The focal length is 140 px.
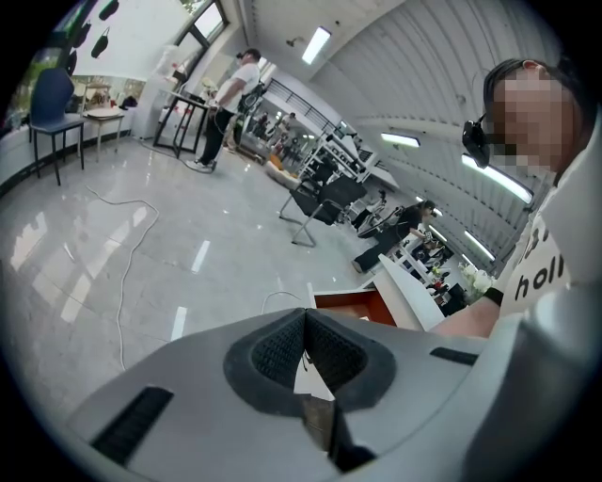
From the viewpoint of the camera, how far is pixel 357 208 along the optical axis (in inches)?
196.16

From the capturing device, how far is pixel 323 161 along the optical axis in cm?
396.7

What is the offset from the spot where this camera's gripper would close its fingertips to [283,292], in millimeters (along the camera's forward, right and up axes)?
(933, -163, -359)

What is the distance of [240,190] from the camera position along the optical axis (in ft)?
5.90

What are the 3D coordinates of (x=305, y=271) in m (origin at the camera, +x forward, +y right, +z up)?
(1.405, 0.013, -0.333)

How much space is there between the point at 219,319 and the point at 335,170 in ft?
14.98

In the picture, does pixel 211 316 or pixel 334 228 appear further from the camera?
pixel 334 228

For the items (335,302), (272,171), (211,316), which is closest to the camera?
(335,302)

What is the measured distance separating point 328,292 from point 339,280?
50.88 inches

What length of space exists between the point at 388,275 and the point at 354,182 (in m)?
1.54

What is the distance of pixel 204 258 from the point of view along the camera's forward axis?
0.82 metres

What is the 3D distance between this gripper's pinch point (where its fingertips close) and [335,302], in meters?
0.46

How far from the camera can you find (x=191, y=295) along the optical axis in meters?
0.62

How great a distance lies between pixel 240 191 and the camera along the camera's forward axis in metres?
1.80

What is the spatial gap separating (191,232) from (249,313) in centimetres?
70.9

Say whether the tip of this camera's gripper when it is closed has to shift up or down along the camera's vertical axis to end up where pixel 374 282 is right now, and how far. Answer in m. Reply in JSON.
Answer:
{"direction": "down", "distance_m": 0.108}

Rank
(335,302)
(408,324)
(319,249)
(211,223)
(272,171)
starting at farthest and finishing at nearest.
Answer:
(272,171)
(319,249)
(211,223)
(335,302)
(408,324)

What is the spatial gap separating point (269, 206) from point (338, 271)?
130.8 centimetres

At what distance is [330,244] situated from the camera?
7.777ft

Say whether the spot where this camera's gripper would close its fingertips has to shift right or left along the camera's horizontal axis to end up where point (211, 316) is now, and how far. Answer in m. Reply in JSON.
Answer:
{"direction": "left", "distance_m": 0.486}

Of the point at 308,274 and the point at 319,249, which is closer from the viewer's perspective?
the point at 308,274

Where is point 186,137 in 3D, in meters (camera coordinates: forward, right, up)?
(1.765, -2.053, 1.761)

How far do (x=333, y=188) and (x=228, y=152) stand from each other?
264.2 centimetres

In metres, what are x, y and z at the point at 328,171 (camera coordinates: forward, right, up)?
(3.917, 0.722, 1.943)

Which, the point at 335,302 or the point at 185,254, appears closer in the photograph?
the point at 335,302

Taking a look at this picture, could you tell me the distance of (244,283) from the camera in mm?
886

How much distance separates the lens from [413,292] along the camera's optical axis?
1.242 ft
